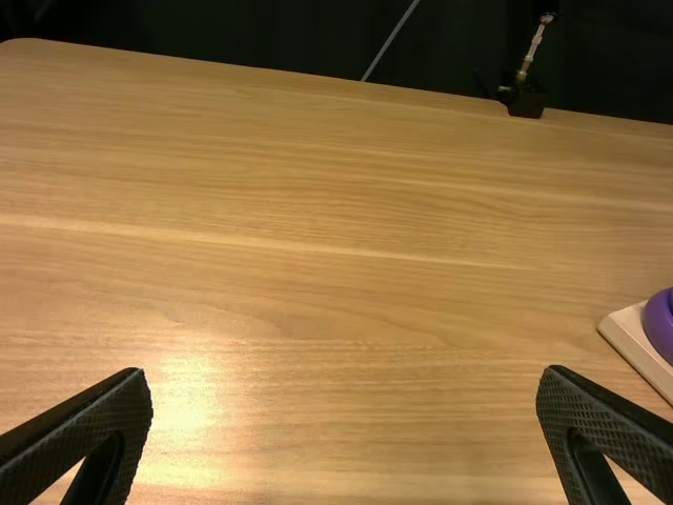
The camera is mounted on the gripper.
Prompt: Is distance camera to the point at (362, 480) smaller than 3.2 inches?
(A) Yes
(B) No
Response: B

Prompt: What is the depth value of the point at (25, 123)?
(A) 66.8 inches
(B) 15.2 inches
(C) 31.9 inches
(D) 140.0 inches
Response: B

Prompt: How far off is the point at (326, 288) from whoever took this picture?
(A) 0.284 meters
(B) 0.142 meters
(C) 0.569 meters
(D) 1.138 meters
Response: A

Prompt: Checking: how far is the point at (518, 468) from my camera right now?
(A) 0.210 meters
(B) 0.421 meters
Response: A

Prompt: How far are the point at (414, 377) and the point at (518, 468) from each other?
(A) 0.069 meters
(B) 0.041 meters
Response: A

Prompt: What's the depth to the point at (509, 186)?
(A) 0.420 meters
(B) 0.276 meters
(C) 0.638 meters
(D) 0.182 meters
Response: A

